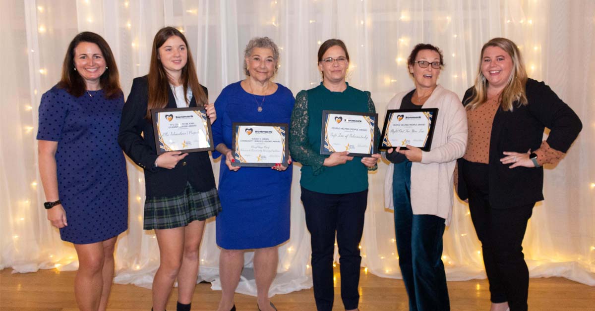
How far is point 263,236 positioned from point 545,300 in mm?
2093

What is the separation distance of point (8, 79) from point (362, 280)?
138 inches

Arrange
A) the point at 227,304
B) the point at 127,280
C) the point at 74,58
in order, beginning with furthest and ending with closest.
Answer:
the point at 127,280
the point at 227,304
the point at 74,58

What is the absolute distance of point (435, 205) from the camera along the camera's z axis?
2.30 meters

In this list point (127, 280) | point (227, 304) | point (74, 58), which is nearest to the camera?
point (74, 58)

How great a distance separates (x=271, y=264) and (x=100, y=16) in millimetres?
2552

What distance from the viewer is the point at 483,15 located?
3.45m

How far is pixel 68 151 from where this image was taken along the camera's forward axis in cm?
218

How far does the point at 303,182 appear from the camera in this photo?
2539mm

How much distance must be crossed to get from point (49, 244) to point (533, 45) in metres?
4.57

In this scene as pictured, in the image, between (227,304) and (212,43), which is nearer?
(227,304)

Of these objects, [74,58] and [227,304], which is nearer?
[74,58]

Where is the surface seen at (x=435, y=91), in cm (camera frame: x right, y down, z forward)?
(78, -36, 237)

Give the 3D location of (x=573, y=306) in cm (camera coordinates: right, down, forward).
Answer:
(192, 105, 290)

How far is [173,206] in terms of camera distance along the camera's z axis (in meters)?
2.25

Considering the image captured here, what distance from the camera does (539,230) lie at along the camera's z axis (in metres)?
3.58

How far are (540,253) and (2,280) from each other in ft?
14.9

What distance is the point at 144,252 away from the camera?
3.63 m

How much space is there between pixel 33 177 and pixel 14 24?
4.42 ft

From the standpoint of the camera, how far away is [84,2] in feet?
11.6

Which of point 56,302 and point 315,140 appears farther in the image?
point 56,302

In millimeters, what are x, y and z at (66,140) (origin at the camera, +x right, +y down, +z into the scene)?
(-1199, -76, 2170)

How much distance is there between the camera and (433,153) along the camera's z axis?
88.7 inches
